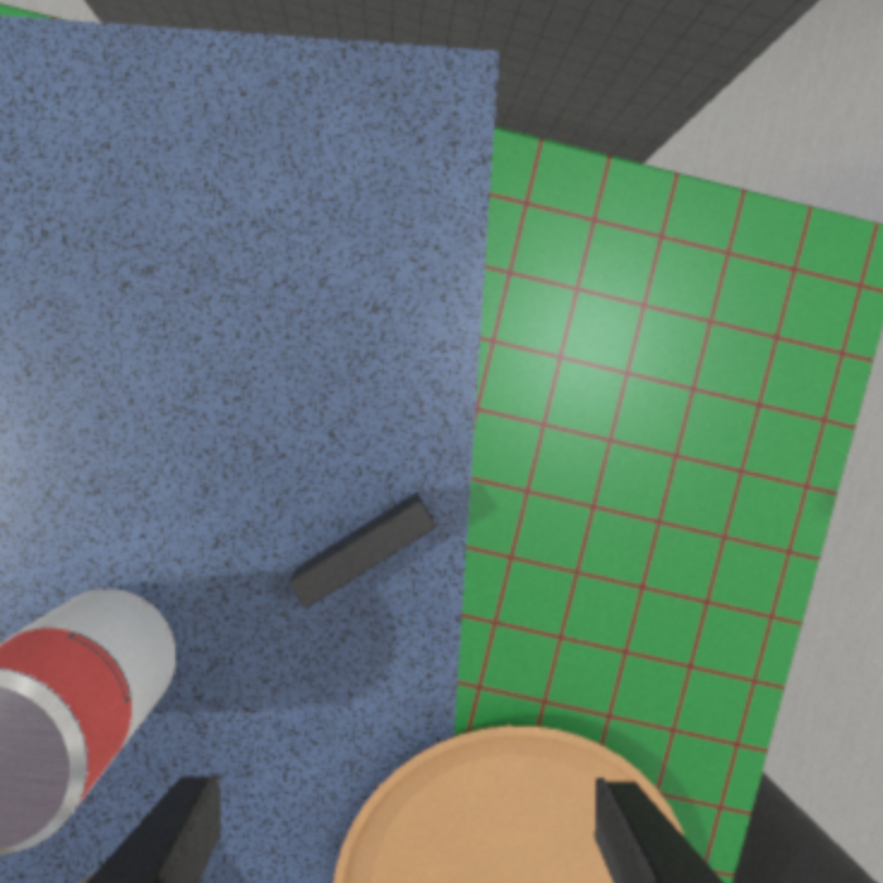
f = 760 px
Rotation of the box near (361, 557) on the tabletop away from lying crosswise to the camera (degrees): 32
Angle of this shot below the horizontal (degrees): 85
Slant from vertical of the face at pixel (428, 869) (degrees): 90
